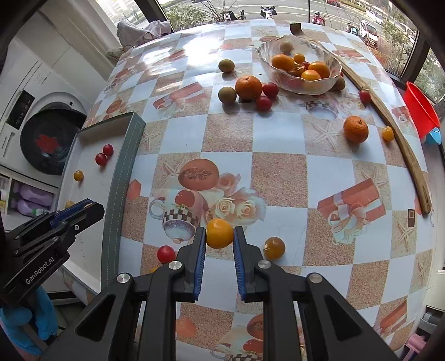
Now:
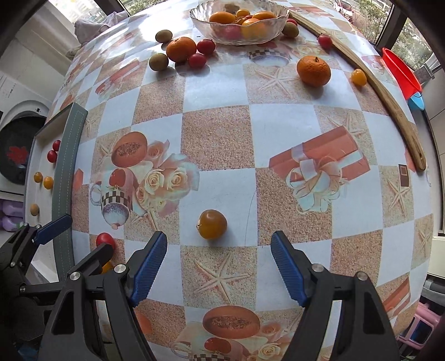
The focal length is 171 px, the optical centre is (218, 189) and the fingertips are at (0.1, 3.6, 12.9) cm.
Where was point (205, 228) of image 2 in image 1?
[270, 251]
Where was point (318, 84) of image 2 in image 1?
[358, 142]
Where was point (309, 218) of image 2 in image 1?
[339, 248]
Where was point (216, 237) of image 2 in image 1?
[276, 258]
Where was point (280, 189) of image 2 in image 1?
[323, 225]
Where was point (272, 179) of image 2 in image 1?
[318, 218]
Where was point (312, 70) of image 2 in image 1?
[356, 132]
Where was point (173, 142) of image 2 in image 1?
[243, 177]
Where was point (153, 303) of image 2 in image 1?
[204, 309]
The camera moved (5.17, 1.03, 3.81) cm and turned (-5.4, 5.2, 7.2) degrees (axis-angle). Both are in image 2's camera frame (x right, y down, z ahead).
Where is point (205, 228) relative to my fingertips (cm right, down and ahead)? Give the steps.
Same point in image 1: (270, 251)
Lens distortion: too large to triangulate
Depth ≈ 12.1 cm
Right of the camera = (x − centre x) × depth / focal length = (205 − 218) × 12.1 / 171 = -0.9 cm
Down from the camera = (y − centre y) × depth / focal length = (228 − 189) × 12.1 / 171 = 2.8 cm
Offset = (right, down, depth) − fingertips = (-0.9, 2.8, 12.1) − (0.1, 3.6, 12.9) = (-1.0, -0.8, -0.8) cm
Between the fingers? maybe
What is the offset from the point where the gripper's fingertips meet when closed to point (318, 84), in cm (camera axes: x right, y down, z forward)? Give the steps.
Same point in image 1: (358, 142)
Lens distortion: too large to triangulate
Depth ≈ 12.4 cm
Right of the camera ≈ 9.9 cm
Down from the camera ≈ -10.5 cm
Offset = (right, down, depth) − fingertips = (9.9, -10.5, 12.4) − (0.1, 3.6, 12.9) = (9.8, -14.1, -0.5) cm
Between the fingers? no
